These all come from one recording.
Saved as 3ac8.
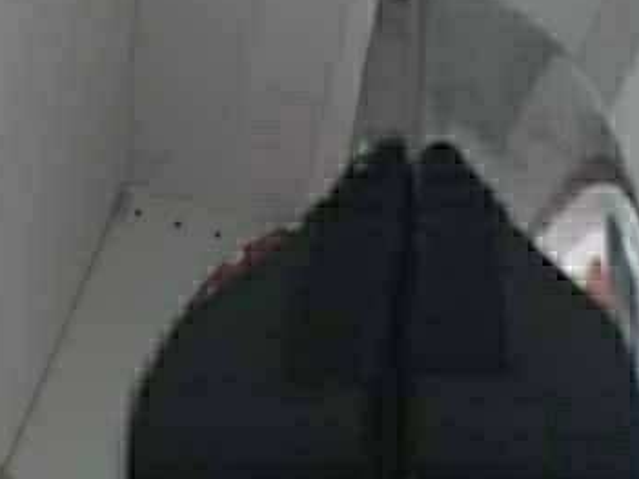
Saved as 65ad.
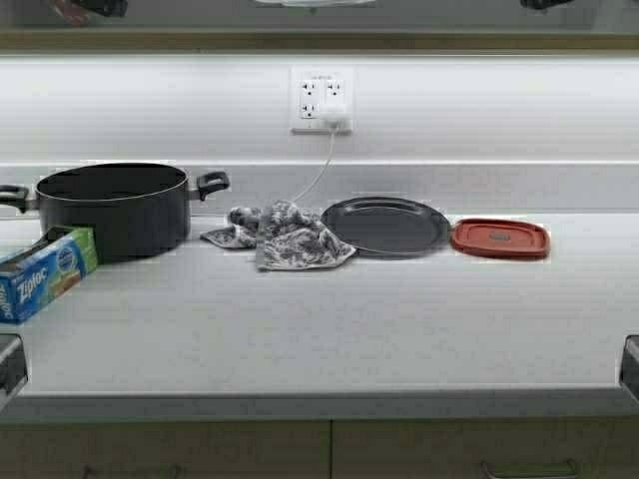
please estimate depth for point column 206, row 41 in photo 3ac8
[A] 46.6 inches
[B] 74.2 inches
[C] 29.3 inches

[C] 29.3 inches

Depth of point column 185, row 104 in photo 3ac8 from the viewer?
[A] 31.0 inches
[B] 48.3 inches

[A] 31.0 inches

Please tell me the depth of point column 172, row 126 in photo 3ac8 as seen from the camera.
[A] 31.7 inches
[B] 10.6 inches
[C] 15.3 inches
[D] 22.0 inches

[A] 31.7 inches

